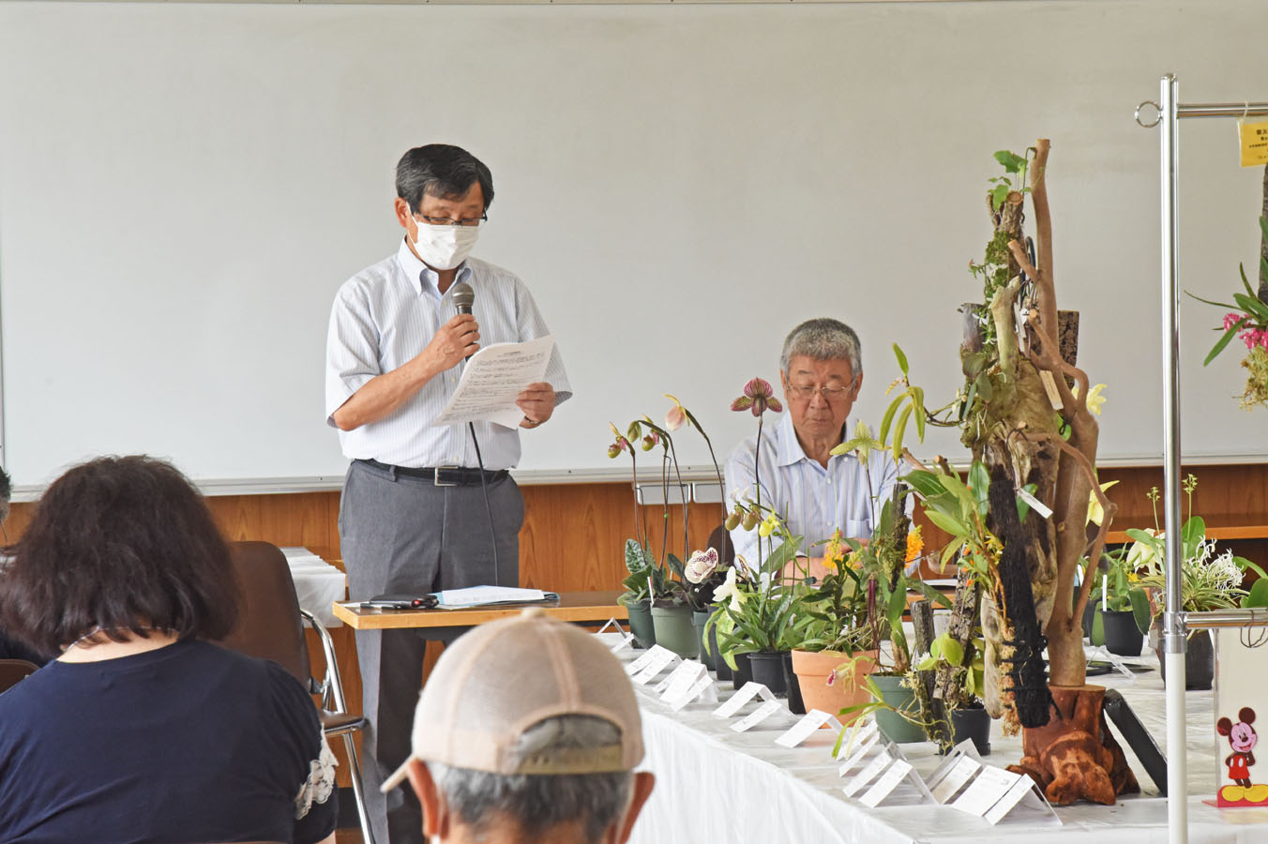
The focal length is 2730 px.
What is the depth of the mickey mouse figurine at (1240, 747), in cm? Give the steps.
Endpoints: (1242, 708), (1247, 788)
Physical span ≈ 10.5 cm
Apparent span = sqrt((1247 - 1242)^2 + (788 - 708)^2) = 80 px
Depth = focal length * physical span / apparent span = 2730 * 10.5 / 80 = 358.3 cm
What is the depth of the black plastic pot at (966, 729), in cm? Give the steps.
Endpoints: (980, 706), (980, 755)
Physical span ≈ 7.4 cm
Apparent span = 755 - 706 = 49 px
Depth = focal length * physical span / apparent span = 2730 * 7.4 / 49 = 412.3 cm
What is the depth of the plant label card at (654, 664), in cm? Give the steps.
Endpoints: (632, 680), (670, 650)
Physical span ≈ 8.7 cm
Apparent span = sqrt((670 - 632)^2 + (680 - 650)^2) = 48 px
Depth = focal length * physical span / apparent span = 2730 * 8.7 / 48 = 494.8 cm
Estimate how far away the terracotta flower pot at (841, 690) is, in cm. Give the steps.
Endpoints: (790, 655), (876, 655)
Physical span ≈ 14.1 cm
Apparent span = 876 - 790 = 86 px
Depth = focal length * physical span / apparent span = 2730 * 14.1 / 86 = 447.6 cm
